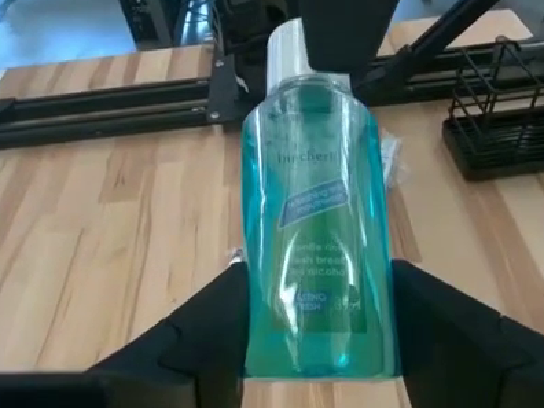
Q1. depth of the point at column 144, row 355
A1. around 2.4 inches

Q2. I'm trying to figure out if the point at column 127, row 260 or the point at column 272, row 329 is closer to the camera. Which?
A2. the point at column 272, row 329

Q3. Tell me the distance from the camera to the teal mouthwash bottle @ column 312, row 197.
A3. around 3.9 inches

